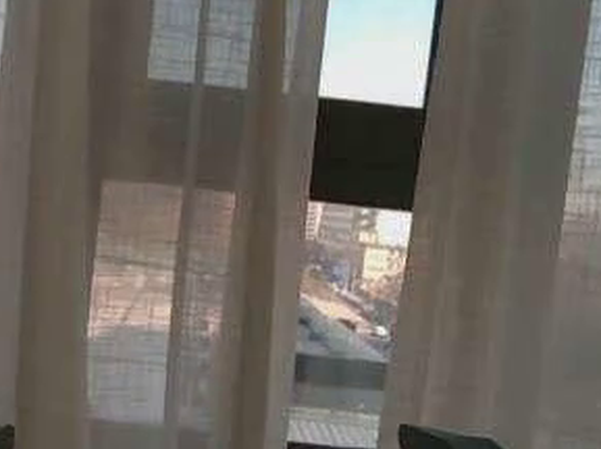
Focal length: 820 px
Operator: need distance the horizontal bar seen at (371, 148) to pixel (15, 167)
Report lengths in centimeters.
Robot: 58.8 centimeters
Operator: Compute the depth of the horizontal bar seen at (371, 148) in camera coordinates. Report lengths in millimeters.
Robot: 1396 millimeters
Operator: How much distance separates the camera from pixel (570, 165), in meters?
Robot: 1.257 meters
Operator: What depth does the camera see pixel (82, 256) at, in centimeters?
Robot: 125.9 centimeters
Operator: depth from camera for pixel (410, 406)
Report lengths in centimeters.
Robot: 118.4 centimeters
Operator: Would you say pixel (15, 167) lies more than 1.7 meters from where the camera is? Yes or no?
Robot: no
